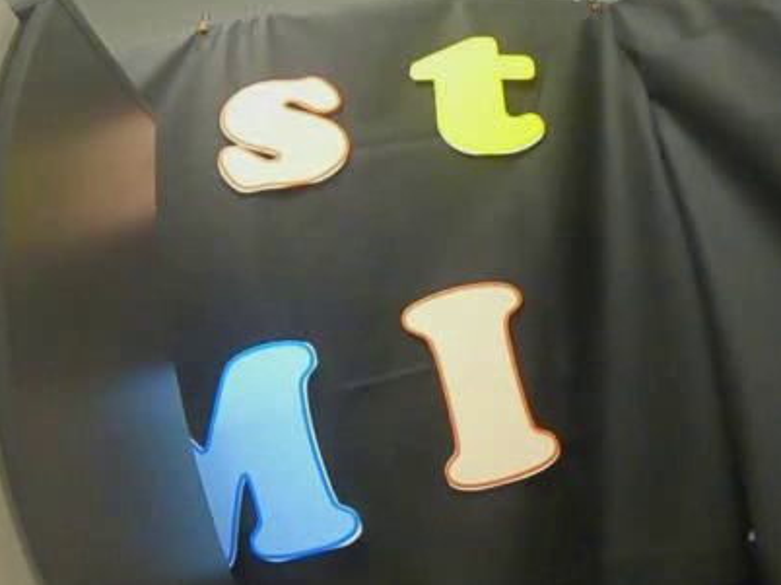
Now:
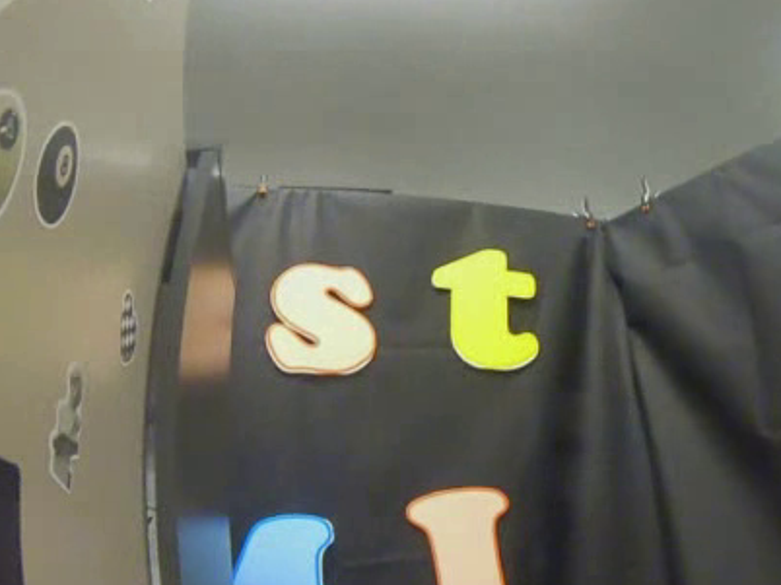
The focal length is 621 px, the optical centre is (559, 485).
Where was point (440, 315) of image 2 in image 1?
[423, 107]
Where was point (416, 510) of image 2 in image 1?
[414, 316]
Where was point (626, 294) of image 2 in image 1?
[644, 68]
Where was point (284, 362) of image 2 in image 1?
[241, 183]
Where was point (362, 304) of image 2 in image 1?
[329, 109]
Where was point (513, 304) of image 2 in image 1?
[510, 86]
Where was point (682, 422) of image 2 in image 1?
[720, 199]
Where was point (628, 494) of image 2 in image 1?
[662, 284]
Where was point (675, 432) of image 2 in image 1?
[712, 210]
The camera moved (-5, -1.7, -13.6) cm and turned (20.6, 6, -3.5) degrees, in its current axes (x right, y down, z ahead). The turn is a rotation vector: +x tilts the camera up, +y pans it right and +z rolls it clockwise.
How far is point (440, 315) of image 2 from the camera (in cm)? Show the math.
Match in image 1: (423, 107)
Lens distortion: too large to triangulate
Estimated depth ≈ 106.3 cm
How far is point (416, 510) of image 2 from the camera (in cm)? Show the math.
Match in image 1: (414, 316)
Lens distortion: too large to triangulate
Estimated depth ≈ 93.8 cm
